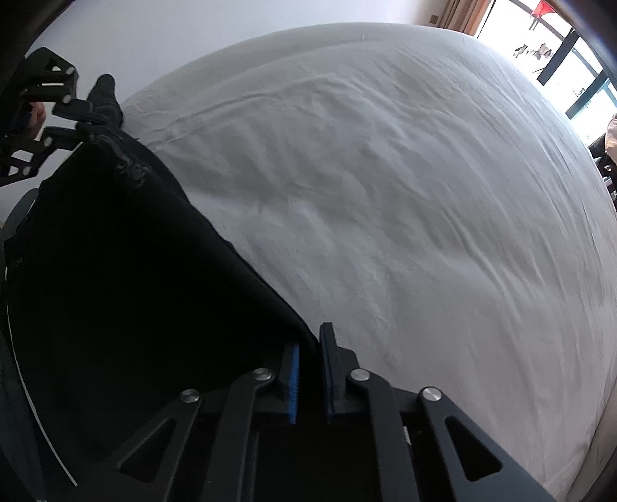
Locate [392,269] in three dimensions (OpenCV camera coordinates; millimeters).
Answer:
(58, 2, 160)

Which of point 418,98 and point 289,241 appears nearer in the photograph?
point 289,241

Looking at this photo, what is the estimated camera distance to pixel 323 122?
18.2 cm

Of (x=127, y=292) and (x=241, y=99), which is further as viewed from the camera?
(x=241, y=99)

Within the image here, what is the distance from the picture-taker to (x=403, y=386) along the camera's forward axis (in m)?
0.143

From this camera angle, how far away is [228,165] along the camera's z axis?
17.0cm

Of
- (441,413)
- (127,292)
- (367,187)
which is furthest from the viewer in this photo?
(367,187)

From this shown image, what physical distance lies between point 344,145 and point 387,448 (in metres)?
0.199

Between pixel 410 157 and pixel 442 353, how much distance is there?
165 millimetres

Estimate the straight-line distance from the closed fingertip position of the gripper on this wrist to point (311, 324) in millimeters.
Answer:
21

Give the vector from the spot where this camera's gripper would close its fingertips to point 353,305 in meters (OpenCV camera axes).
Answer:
(0.027, -0.011, 0.024)

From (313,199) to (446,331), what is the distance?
140 millimetres

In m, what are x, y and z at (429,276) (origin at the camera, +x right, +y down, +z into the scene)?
(0.089, 0.007, 0.160)

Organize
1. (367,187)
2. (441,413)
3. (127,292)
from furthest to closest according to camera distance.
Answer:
1. (367,187)
2. (127,292)
3. (441,413)

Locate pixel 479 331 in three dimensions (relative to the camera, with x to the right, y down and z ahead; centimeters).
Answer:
(14.0, 5.3, 15.3)

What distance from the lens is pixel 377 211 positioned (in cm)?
16.8

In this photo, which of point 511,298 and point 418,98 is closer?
point 511,298

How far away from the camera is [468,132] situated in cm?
19.7

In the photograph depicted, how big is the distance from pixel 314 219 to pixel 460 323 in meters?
0.138

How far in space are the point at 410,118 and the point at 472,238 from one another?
13.4 centimetres

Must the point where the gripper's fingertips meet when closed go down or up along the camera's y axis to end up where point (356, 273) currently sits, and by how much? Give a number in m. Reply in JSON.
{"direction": "up", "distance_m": 0.032}

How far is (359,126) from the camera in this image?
184 millimetres

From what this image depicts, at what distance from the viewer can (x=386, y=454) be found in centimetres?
4.2

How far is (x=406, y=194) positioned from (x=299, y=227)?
91 millimetres

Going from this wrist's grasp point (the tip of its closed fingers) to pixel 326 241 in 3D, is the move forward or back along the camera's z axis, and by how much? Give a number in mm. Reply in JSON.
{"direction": "forward", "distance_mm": 32}

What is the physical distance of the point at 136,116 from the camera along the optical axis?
0.608 ft

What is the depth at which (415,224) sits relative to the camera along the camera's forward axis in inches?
6.60
